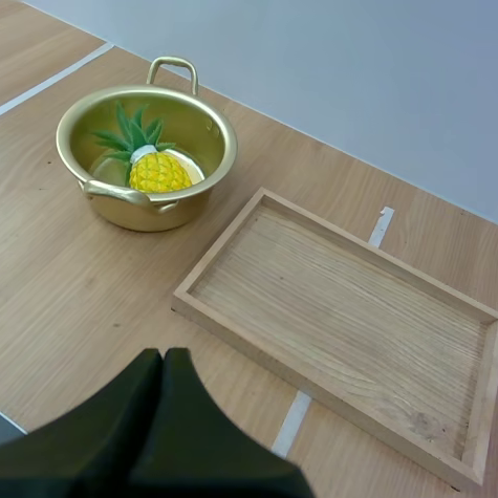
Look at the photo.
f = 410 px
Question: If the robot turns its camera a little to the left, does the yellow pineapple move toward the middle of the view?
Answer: Yes

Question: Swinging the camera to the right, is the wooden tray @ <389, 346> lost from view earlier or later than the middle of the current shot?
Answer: Later

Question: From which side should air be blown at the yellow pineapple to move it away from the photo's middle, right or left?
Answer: Right

